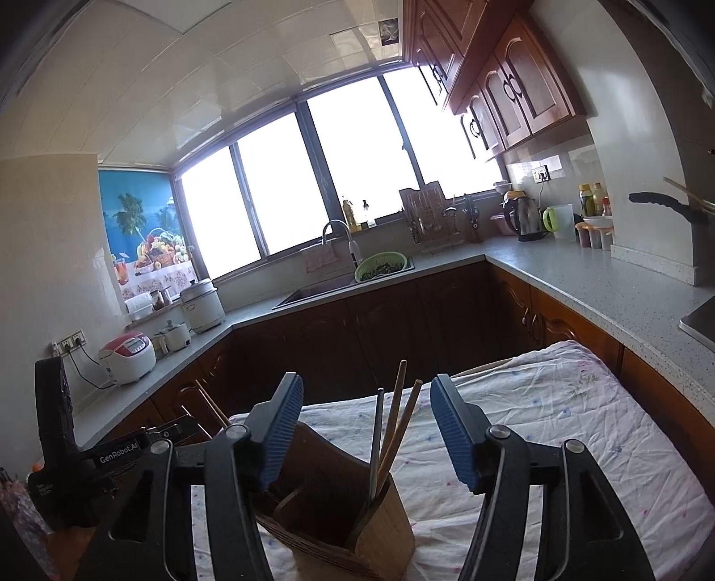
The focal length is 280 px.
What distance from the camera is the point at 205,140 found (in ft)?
5.900

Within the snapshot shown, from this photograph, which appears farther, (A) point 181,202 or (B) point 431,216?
(A) point 181,202

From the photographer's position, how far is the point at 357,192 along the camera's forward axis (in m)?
1.902

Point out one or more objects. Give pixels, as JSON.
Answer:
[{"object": "grey metal chopstick", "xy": [376, 438]}]

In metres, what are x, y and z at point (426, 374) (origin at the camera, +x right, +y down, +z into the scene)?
(0.342, 0.364, 1.425)

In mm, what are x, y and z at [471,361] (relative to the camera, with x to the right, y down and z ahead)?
(568, 289, 1357)

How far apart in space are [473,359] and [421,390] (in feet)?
3.254

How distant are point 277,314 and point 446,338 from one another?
0.887 m

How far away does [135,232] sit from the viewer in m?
1.489

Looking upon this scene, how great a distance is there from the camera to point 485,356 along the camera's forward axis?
52.42 inches

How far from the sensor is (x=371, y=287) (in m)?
1.320

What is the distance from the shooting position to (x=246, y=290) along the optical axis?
207.5 cm

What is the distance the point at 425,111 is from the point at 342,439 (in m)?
2.139

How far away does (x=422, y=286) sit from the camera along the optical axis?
128.2 cm

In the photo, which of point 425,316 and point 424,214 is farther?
point 424,214

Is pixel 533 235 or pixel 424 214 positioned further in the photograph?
pixel 424 214

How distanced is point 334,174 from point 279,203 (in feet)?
1.631

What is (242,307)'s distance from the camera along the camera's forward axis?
6.640ft
